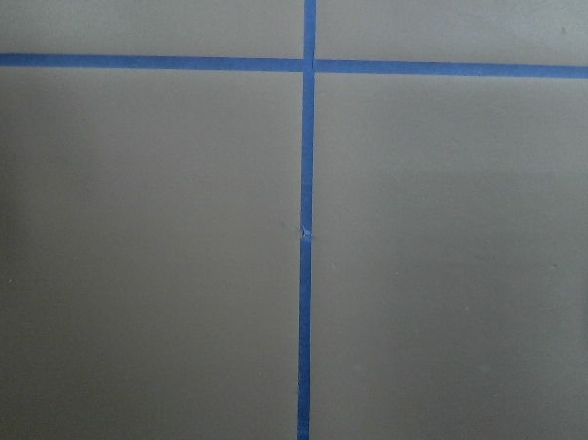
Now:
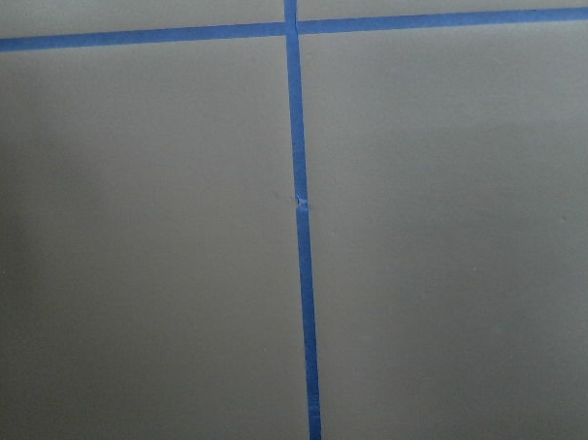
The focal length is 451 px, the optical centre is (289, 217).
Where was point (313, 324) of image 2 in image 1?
[309, 351]
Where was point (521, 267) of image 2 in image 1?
[512, 309]
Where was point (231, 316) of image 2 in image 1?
[229, 338]
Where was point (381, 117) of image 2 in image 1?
[388, 157]
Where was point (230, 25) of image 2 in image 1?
[249, 58]
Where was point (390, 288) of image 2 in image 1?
[385, 321]
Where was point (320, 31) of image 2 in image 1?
[336, 70]
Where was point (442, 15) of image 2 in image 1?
[453, 63]
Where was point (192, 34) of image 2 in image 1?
[212, 64]
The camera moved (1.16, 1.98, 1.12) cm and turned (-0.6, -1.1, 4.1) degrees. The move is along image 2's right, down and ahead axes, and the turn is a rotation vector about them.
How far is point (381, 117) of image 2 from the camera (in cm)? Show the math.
Match in image 1: (388, 157)
Lens distortion: small
Corrected for the turn = (388, 157) rotated by (0.6, 1.1, -4.1) degrees = (393, 145)
Parallax in y = 145 - 117 = 28 px
Pixels from centre = 145 - 217 = -72 px
Depth = (focal length · move down - pixels from centre · move ahead) / parallax = (451 · 1.98 - (-72) · 1.12) / 28 = (892.98 - (-80.64)) / 28 = 973.62 / 28 = 34.8 cm
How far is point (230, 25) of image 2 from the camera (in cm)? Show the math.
Match in image 1: (249, 58)
Lens distortion: small
Corrected for the turn = (249, 58) rotated by (0.6, 1.1, -4.1) degrees = (246, 56)
Parallax in y = 56 - 25 = 31 px
Pixels from centre = 56 - 217 = -161 px
Depth = (focal length · move down - pixels from centre · move ahead) / parallax = (451 · 1.98 - (-161) · 1.12) / 31 = (892.98 - (-180.32)) / 31 = 1073.3 / 31 = 34.6 cm
